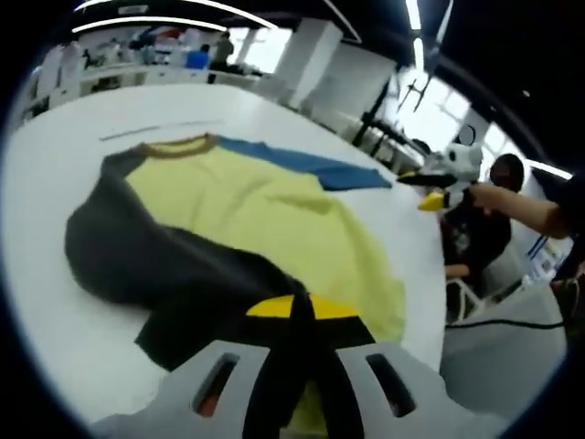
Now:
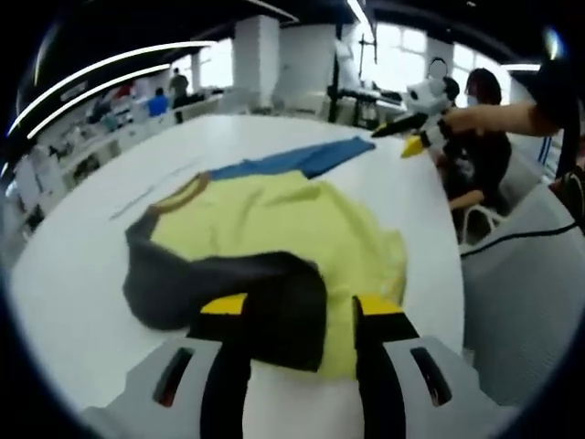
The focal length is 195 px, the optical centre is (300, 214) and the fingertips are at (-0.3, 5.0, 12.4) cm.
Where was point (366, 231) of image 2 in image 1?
[375, 272]
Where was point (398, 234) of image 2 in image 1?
[402, 286]
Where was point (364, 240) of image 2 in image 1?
[367, 280]
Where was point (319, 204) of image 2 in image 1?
[327, 221]
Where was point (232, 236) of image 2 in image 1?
[217, 216]
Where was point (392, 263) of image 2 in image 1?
[394, 318]
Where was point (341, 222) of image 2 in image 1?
[347, 251]
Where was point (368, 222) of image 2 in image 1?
[380, 263]
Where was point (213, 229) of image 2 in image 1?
[199, 198]
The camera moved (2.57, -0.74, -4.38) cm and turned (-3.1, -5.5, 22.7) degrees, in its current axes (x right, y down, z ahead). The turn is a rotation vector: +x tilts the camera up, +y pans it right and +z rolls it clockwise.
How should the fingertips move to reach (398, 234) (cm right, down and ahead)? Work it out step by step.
Match in image 1: (402, 286)
Lens distortion: too large to triangulate
Depth ≈ 20.6 cm
Right of the camera ≈ 11.4 cm
Down from the camera ≈ 2.3 cm
From the fingertips = (right, down, depth) − fingertips = (11.4, 2.3, 20.6) − (-0.3, 5.0, 12.4) = (11.7, -2.7, 8.2) cm
Between the fingers? no
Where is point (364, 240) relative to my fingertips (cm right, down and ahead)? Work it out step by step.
Match in image 1: (367, 280)
Lens distortion: too large to triangulate
Depth ≈ 20.1 cm
Right of the camera ≈ 6.9 cm
Down from the camera ≈ 2.8 cm
From the fingertips = (right, down, depth) − fingertips = (6.9, 2.8, 20.1) − (-0.3, 5.0, 12.4) = (7.2, -2.2, 7.7) cm
Between the fingers? no
